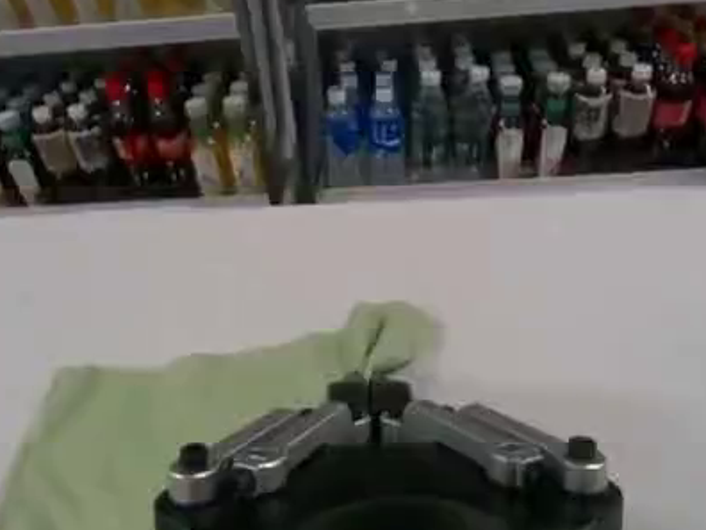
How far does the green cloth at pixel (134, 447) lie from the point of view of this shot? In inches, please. 8.3
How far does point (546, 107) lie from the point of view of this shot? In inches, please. 39.6
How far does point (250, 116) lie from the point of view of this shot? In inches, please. 41.2
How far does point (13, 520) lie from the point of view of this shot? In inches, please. 7.6
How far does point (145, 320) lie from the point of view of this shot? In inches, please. 10.6
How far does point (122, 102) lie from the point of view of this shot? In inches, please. 41.5
